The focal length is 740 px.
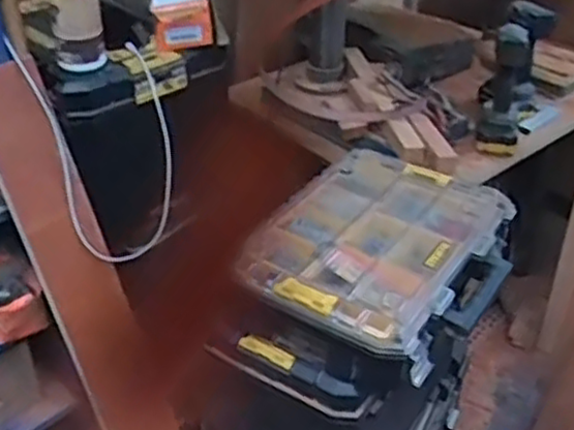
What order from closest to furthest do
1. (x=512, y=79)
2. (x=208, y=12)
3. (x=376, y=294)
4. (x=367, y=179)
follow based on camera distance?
(x=376, y=294)
(x=208, y=12)
(x=367, y=179)
(x=512, y=79)

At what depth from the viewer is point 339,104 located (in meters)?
1.506

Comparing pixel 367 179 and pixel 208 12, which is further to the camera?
pixel 367 179

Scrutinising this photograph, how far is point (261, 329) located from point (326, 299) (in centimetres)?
14.1

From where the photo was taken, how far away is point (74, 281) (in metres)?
1.163

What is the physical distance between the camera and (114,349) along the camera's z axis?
1.220m

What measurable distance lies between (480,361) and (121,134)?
119.0 cm

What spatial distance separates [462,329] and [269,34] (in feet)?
3.006

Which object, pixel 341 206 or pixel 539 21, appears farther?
pixel 539 21

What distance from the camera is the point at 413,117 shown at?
54.76 inches

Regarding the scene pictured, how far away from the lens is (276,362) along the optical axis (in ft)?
3.530

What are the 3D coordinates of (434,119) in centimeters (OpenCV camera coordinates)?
(28.2, -18.2, 140.7)

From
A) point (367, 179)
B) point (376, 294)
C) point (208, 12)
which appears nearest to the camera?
point (376, 294)

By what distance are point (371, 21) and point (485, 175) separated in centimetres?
58.2

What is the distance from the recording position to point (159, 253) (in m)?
1.419

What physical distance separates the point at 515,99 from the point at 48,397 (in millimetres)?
1129

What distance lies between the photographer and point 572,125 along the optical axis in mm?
1558

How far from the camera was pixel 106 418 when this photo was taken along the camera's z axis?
1.227 m

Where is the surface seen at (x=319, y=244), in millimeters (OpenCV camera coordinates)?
(49, 45, 1135)

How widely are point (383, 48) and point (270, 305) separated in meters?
0.817

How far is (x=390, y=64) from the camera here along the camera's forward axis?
61.17 inches

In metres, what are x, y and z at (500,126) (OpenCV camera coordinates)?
(0.420, -0.174, 1.455)

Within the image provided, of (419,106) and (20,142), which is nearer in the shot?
(20,142)
